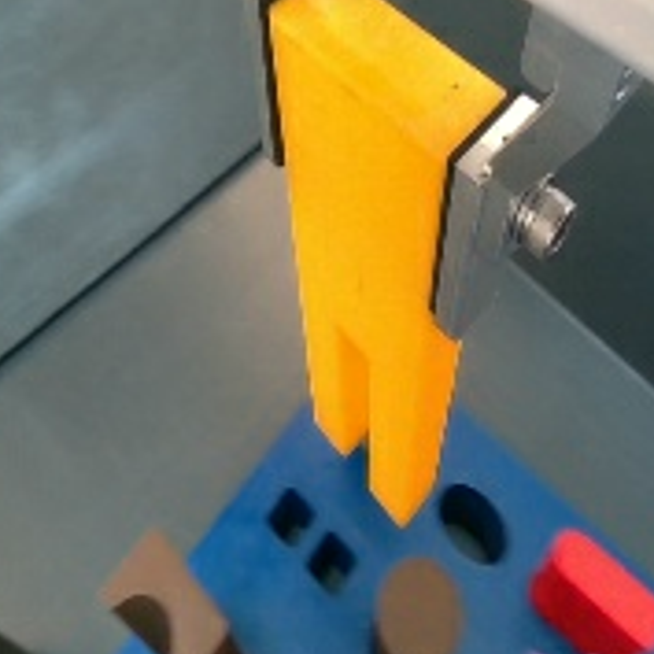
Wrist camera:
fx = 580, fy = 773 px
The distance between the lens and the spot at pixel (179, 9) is 52.9 cm.
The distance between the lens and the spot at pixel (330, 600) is 32.9 cm.
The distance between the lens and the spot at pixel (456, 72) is 11.7 cm.
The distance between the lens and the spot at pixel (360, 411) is 22.2 cm.
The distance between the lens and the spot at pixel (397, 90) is 11.6 cm.
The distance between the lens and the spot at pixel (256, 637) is 32.2 cm.
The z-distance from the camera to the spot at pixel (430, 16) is 47.5 cm.
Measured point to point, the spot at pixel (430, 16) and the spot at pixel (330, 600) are 35.4 cm apart.
